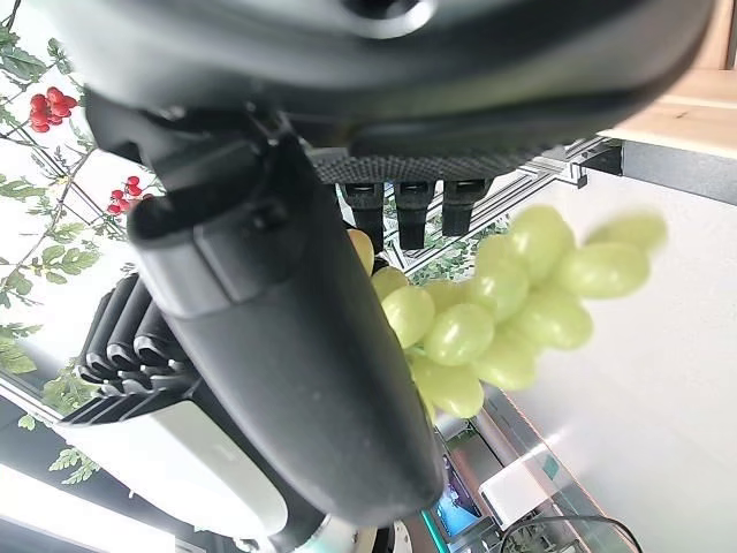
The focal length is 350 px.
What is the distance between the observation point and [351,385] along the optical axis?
6.1 centimetres

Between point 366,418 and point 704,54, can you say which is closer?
point 366,418

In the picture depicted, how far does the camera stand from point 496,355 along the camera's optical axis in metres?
0.14

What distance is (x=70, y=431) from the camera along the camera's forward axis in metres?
0.14

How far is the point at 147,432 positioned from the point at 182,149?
0.12 meters

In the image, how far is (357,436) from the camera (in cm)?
6.5

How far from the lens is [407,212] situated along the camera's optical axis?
0.489 ft

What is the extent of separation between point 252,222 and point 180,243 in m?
0.01

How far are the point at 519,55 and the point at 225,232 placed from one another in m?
0.04

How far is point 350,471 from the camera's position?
6.8 centimetres

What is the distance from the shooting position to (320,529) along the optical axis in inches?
6.67

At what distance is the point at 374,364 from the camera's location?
0.210ft

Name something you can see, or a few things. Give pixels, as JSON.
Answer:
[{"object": "green grapes", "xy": [508, 305]}]

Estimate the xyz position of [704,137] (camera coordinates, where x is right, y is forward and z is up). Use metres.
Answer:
(0.268, 0.265, 0.116)

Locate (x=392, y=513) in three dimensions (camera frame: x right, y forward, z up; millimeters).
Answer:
(6, 76, -51)

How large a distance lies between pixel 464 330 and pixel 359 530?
0.459 ft

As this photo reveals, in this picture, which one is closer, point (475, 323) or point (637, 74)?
point (637, 74)
